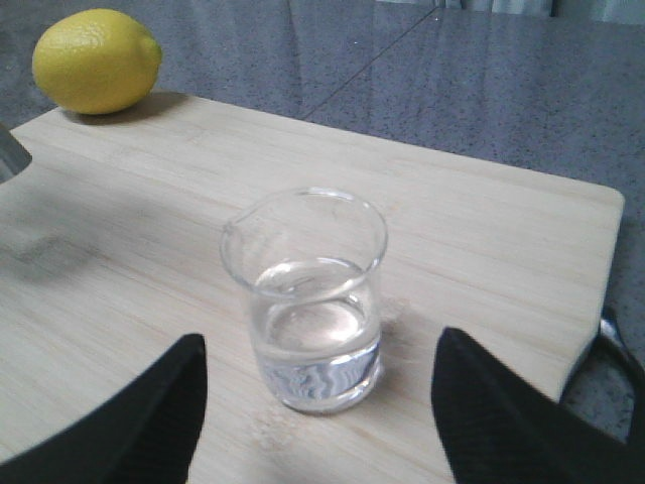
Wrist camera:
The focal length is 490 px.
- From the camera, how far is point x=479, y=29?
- 50.4 cm from the camera.
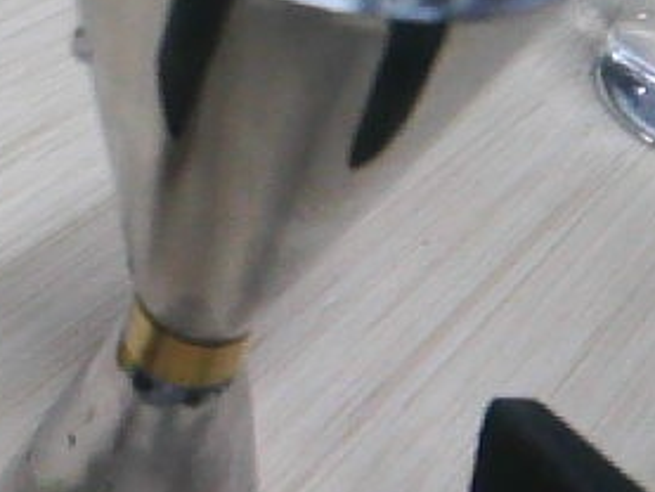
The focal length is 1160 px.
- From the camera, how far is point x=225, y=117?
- 8.7 cm from the camera.
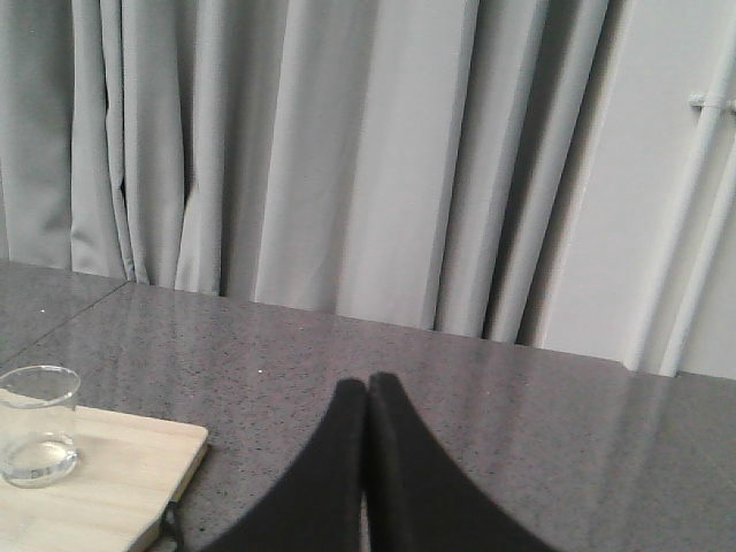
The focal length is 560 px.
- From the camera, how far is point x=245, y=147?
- 73.1 cm from the camera.
